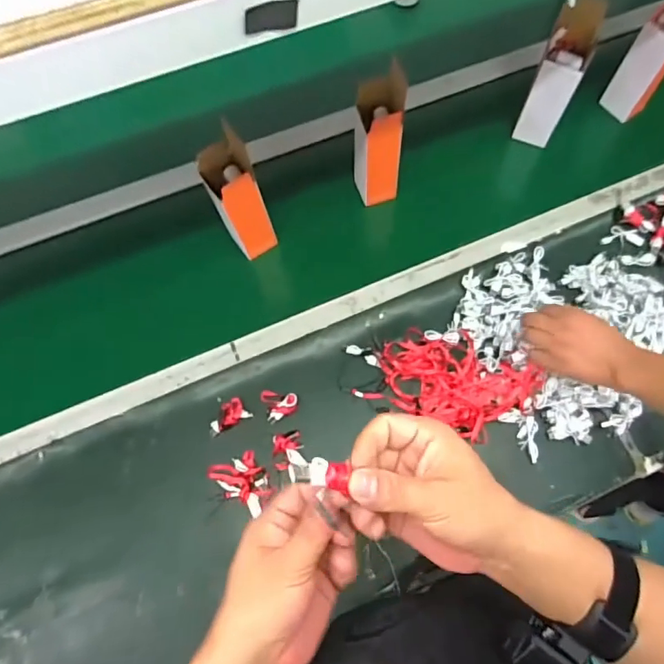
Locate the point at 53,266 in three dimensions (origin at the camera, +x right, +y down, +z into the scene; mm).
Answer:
(-566, -132, 1086)

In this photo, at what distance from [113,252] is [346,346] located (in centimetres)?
59.5

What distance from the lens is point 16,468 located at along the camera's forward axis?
30.26 inches

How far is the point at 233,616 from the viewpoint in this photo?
1.070 feet

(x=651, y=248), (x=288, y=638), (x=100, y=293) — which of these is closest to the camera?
(x=288, y=638)

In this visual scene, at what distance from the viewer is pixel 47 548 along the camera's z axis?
0.72 meters

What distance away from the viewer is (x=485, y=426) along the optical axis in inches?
29.12

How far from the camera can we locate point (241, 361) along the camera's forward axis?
2.667ft

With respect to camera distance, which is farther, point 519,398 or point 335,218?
point 335,218

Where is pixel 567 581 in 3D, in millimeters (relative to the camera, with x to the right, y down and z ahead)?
(155, 165, 314)

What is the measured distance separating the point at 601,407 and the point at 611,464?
0.280ft

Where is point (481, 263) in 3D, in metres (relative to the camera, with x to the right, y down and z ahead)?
(0.251, -0.114, 0.819)

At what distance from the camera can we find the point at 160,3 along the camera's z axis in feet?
1.04

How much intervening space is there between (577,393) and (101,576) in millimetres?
727

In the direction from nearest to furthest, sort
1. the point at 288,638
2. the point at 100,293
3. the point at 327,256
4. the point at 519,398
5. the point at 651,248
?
1. the point at 288,638
2. the point at 519,398
3. the point at 651,248
4. the point at 327,256
5. the point at 100,293

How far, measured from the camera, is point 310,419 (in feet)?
2.53

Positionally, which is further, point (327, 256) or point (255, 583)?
point (327, 256)

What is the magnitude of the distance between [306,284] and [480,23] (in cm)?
66.9

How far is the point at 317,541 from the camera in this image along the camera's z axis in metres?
0.34

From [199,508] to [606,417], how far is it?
615mm

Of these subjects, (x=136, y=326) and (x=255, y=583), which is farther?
(x=136, y=326)

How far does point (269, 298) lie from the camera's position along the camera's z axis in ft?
3.54

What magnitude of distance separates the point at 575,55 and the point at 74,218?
944mm
